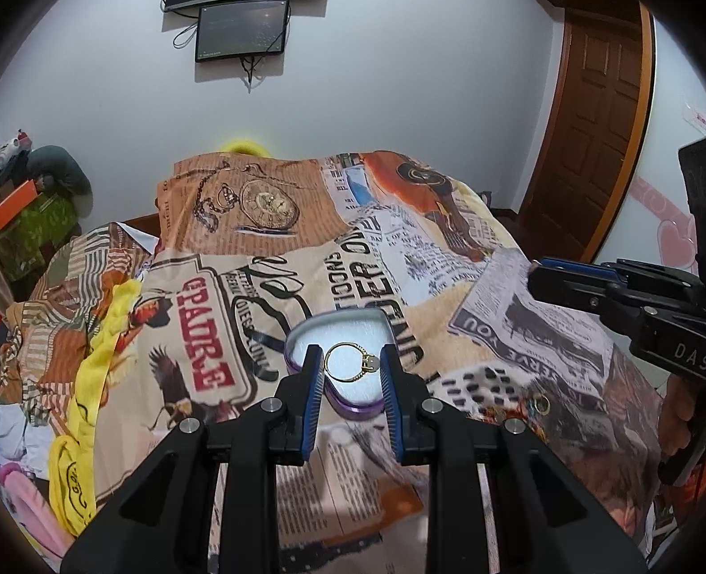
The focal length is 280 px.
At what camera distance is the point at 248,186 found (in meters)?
0.499

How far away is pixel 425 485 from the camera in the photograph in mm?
141

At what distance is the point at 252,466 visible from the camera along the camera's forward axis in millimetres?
54

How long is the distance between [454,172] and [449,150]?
0.170m

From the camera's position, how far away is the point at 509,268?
0.382m

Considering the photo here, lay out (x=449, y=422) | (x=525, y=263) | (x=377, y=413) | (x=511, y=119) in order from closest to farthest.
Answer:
1. (x=449, y=422)
2. (x=377, y=413)
3. (x=525, y=263)
4. (x=511, y=119)

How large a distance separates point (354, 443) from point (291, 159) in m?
1.358

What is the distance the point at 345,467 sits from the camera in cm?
17.6

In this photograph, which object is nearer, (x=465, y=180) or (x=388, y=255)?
(x=388, y=255)

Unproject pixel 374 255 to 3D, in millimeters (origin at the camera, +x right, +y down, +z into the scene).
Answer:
(29, -44, 377)

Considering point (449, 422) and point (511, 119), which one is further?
point (511, 119)

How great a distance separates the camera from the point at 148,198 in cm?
108.4

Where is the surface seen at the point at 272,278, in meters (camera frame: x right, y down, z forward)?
(-0.102, -0.011, 0.337)

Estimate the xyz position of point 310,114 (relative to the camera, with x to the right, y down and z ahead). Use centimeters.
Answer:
(-20.6, -83.7, 113.8)

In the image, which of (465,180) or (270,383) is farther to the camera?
(465,180)

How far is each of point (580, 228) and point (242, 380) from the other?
81.94 inches

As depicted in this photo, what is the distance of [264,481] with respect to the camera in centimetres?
5.0

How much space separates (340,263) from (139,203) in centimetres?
139.3

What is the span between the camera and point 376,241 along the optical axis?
40.4cm

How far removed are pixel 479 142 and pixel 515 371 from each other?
1.793 metres

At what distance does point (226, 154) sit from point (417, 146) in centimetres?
120.2

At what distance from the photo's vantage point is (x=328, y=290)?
0.310 m

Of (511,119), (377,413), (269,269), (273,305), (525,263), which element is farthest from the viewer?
(511,119)
